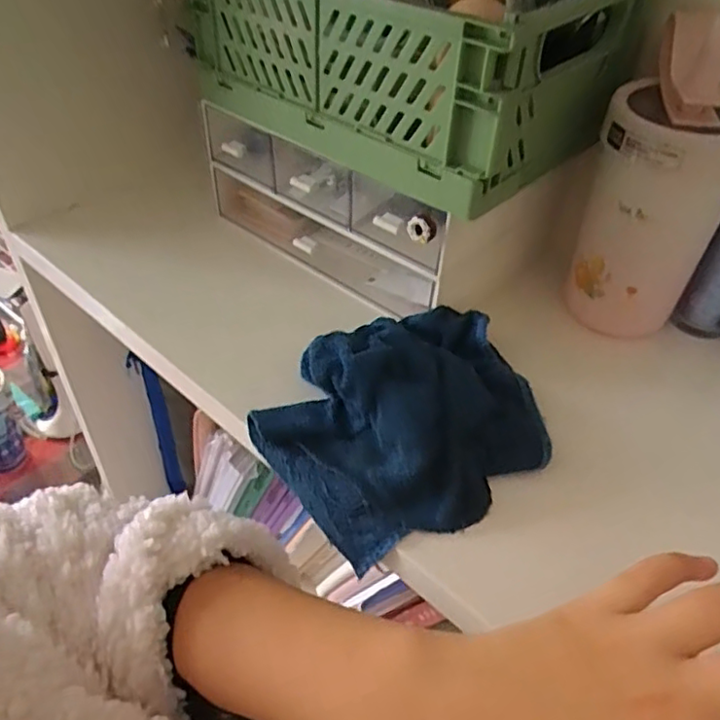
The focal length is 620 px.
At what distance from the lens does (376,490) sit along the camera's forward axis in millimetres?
326

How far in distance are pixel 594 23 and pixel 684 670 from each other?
329 millimetres

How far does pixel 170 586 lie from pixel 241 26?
353 mm

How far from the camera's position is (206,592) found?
305 millimetres

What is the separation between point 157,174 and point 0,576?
626mm

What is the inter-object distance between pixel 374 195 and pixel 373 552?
0.252m

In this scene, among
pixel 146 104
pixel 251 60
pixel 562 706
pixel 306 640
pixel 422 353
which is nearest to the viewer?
pixel 562 706

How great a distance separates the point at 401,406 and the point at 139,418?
0.448m

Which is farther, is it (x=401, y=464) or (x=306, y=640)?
(x=401, y=464)

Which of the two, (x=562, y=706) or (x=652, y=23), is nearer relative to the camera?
(x=562, y=706)

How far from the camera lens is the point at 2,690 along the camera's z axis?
0.226 m

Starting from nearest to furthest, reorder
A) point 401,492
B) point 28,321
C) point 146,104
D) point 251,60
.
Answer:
point 401,492 → point 251,60 → point 146,104 → point 28,321

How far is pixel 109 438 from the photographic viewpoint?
731mm

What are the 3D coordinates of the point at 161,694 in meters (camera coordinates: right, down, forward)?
(-0.093, 0.155, 0.292)

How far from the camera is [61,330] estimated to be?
603 mm

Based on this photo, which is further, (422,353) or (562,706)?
(422,353)

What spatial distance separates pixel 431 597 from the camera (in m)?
0.322

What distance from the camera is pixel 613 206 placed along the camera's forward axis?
1.218 feet

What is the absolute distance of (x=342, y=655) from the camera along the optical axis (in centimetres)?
25.8

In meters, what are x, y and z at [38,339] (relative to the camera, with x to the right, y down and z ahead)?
(-0.458, -0.030, 0.871)

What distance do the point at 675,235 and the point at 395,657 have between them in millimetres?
280

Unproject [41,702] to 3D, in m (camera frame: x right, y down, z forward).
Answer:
(-0.119, 0.128, 0.232)

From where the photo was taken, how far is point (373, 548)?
0.321m
